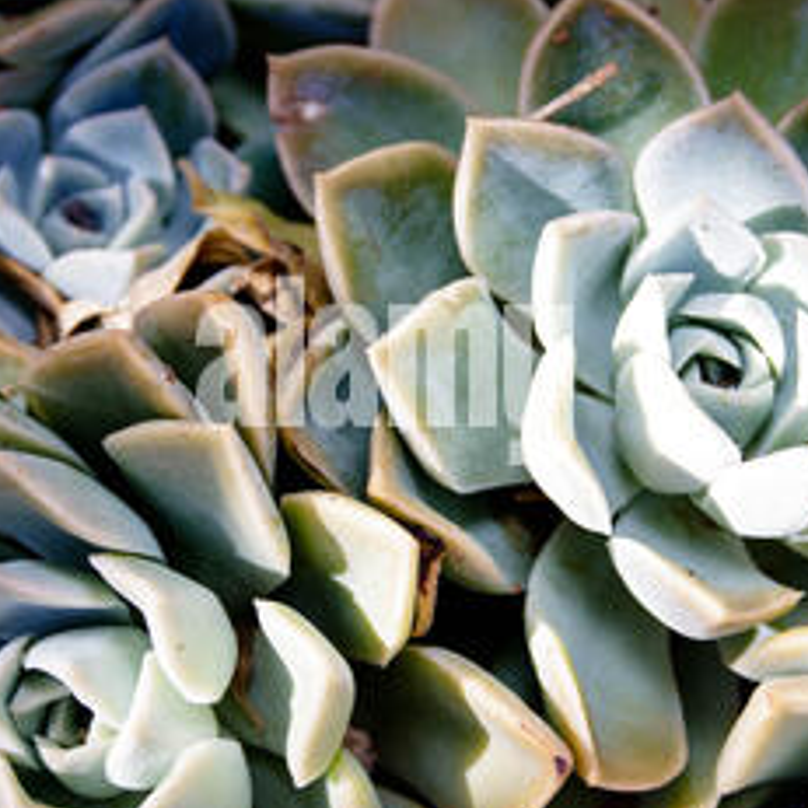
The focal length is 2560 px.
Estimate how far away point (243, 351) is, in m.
0.389
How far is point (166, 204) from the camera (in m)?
0.448
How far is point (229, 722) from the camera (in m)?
0.392
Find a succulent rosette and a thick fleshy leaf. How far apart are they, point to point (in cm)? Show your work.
Succulent rosette: at (99, 634), depth ≈ 38.3 cm
Thick fleshy leaf: at (603, 669), depth ≈ 39.4 cm
Gap across the image ≈ 7.7 cm
Depth gap = 39.4 - 38.3 = 1.1 cm
Straight-line distance = √(gap across the image² + depth gap²) = √(7.7² + 1.1²) = 7.8 cm
